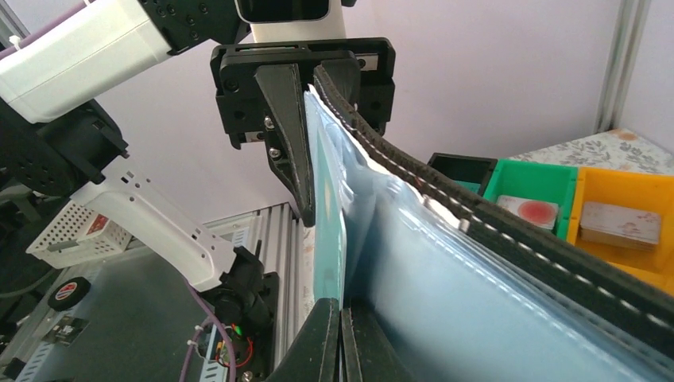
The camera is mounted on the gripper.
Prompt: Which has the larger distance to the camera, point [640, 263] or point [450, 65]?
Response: Point [450, 65]

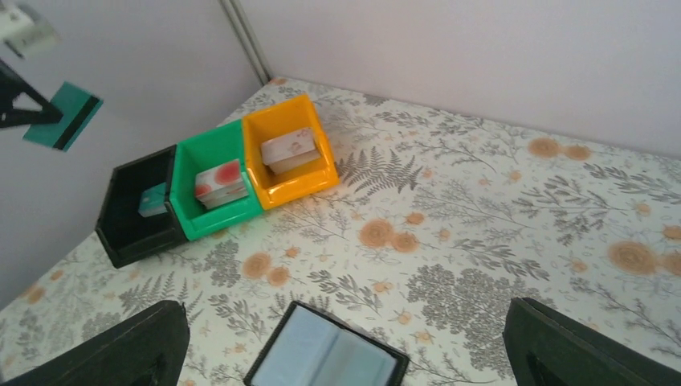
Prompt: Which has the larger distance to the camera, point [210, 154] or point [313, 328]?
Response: Point [210, 154]

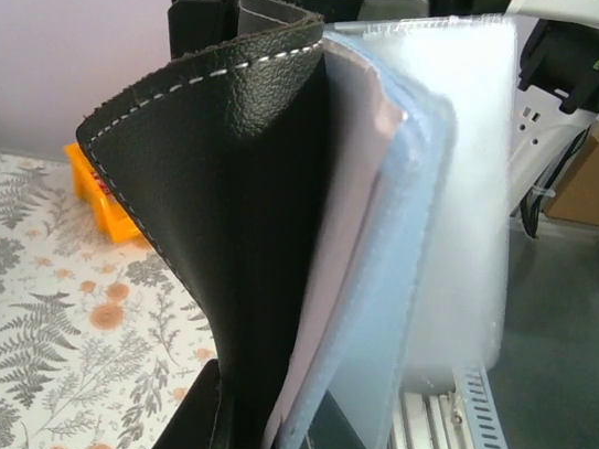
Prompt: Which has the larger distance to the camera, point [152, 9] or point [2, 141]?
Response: Point [2, 141]

